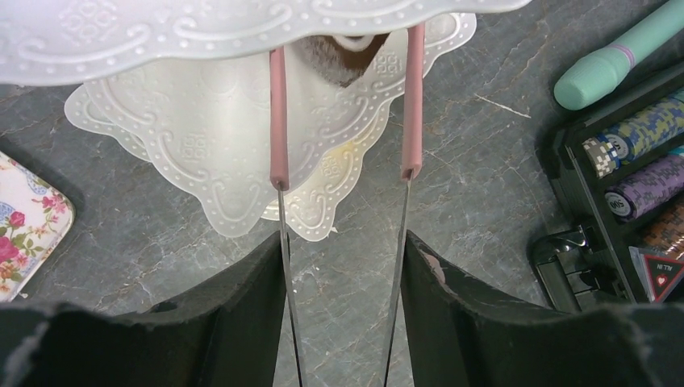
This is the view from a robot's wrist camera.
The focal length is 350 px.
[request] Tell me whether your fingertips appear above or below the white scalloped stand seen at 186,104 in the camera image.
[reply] The fingertips appear below the white scalloped stand seen at 186,104 in the camera image.
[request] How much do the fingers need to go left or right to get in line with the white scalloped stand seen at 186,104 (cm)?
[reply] About 8.7 cm left.
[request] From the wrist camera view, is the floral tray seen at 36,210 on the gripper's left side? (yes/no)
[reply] Yes.
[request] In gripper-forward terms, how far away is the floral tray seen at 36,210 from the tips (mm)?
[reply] The floral tray seen at 36,210 is 104 mm ahead.
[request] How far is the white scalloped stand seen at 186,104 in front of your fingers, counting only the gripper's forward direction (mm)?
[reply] About 82 mm along the axis.
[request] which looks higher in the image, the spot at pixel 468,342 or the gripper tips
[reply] In the image, the gripper tips appear higher than the spot at pixel 468,342.
